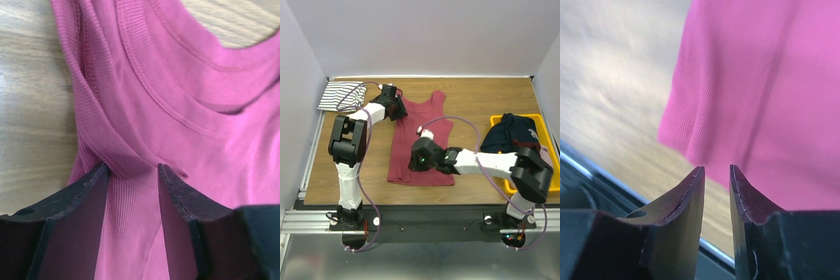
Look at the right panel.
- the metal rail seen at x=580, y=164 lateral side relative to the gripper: left
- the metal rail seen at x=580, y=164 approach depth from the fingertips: 12cm
